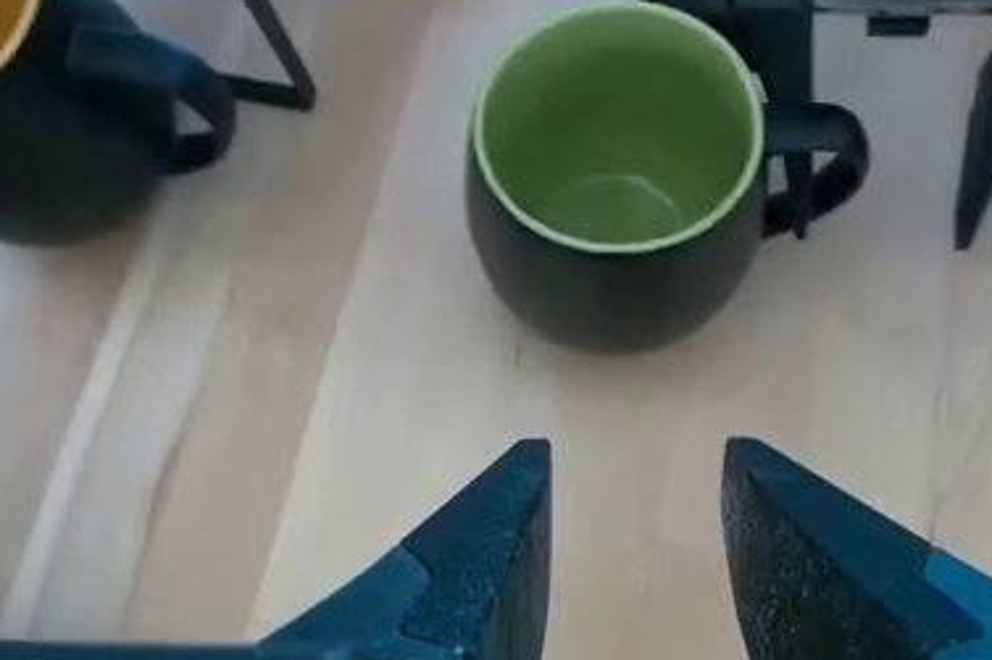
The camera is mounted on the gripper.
Is the green-lined mug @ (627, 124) positioned within 1 cm of the gripper's forward line of sight? (Y/N)

N.

Would moving the gripper ahead by 10 cm carry its fingertips past the green-lined mug? (Y/N)

N.

